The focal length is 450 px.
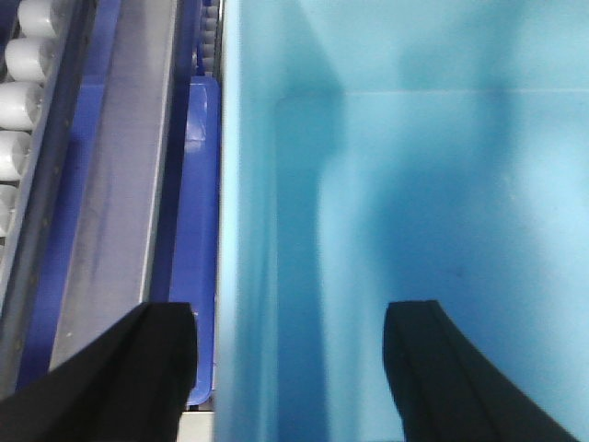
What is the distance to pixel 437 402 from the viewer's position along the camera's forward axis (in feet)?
0.249

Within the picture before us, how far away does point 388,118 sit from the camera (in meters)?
0.225

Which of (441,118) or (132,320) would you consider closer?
(132,320)

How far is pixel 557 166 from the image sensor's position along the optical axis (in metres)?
0.223

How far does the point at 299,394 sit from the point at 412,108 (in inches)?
5.68

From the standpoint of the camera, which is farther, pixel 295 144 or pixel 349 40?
pixel 295 144

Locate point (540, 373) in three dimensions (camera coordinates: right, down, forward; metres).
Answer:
(0.109, 0.073, 0.191)

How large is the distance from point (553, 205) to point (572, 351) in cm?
6.6

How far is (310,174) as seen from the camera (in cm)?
22.1

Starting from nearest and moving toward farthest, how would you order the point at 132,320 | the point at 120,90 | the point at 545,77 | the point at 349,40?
the point at 132,320 → the point at 349,40 → the point at 545,77 → the point at 120,90

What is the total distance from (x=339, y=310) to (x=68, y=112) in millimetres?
220

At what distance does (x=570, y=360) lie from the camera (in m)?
0.198

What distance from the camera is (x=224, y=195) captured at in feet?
0.417

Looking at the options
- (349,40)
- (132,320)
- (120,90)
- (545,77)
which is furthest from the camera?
(120,90)

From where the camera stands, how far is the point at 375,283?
7.83 inches

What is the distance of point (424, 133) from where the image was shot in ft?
0.731

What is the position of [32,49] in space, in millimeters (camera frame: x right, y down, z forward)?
(-158, -96, 295)

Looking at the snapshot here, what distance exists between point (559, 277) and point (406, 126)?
0.098 m

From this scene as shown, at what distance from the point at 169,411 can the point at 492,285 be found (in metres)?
0.160

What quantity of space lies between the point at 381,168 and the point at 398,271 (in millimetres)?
50

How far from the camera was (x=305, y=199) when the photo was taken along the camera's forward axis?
0.219 metres

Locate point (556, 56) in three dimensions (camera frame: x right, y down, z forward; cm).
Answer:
(12.9, -6.6, 21.3)

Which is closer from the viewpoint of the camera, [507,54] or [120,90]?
[507,54]
